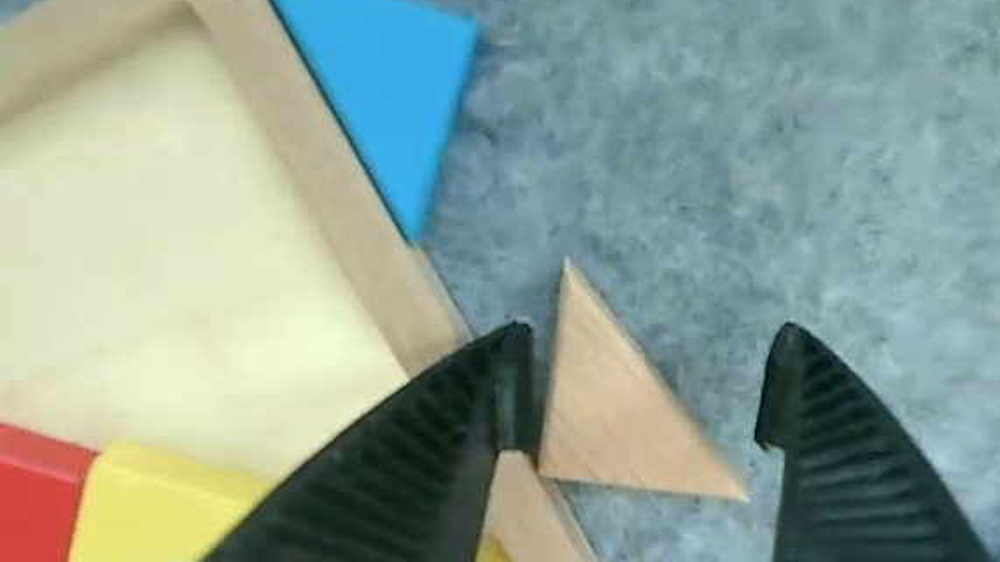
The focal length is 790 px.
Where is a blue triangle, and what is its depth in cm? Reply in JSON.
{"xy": [377, 76], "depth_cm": 11.8}
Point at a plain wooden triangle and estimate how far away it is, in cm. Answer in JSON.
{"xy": [613, 408], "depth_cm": 12.6}
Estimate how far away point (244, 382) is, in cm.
13.2
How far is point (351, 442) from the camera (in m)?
0.09
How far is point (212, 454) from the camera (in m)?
0.13
